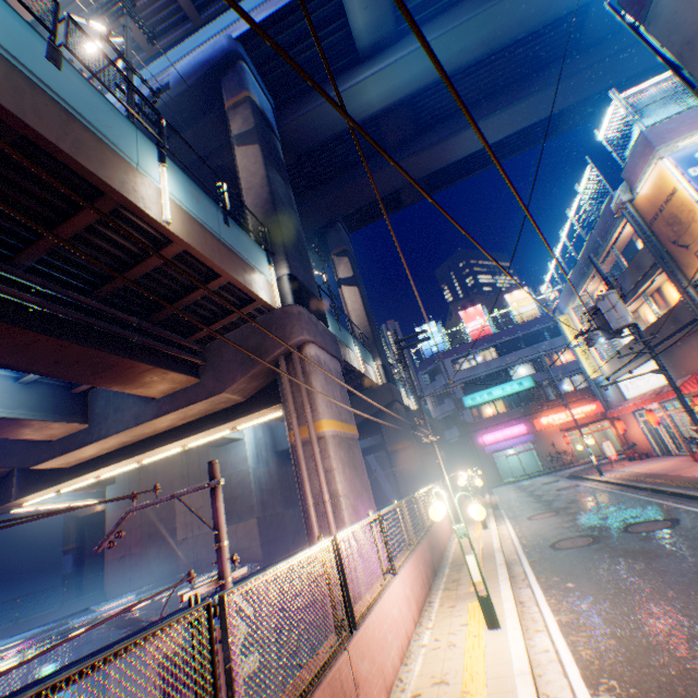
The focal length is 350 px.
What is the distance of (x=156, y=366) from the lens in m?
10.9

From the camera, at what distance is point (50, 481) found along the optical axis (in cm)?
1566

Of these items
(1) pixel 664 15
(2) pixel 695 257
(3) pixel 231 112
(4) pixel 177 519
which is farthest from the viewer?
(4) pixel 177 519

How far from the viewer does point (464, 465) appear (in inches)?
1564

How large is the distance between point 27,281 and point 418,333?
48.5 ft

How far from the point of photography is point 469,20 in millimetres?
19062

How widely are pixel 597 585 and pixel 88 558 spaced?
3936cm

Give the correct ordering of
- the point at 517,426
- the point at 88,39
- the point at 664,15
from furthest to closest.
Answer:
the point at 517,426
the point at 664,15
the point at 88,39

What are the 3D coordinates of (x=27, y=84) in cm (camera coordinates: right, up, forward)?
(-541, 445, 588)

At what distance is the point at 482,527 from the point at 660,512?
626 centimetres

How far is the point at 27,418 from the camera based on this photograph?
12.0 m

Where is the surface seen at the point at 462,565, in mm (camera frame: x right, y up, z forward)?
(3419, -6494, 10469)

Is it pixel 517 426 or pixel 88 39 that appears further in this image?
pixel 517 426

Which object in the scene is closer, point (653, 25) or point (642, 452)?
point (653, 25)

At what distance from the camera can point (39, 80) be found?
613cm

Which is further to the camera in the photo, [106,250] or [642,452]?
[642,452]

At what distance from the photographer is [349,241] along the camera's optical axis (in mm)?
32969

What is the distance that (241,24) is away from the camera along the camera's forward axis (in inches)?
732

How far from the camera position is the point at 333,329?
18562 mm

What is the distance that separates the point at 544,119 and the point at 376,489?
6113cm

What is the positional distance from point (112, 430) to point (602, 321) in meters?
21.0

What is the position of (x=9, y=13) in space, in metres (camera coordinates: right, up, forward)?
(-5.84, 5.77, 6.00)

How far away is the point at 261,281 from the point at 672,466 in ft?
70.7
